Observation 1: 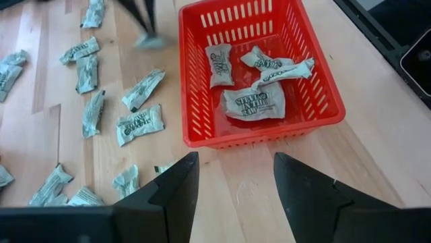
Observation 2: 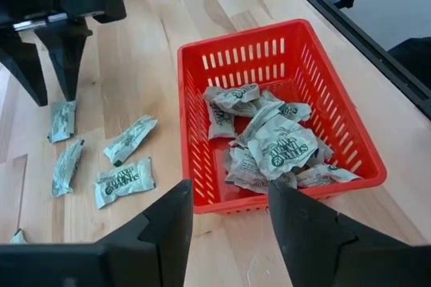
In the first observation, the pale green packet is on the left.
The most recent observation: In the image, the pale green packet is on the left.
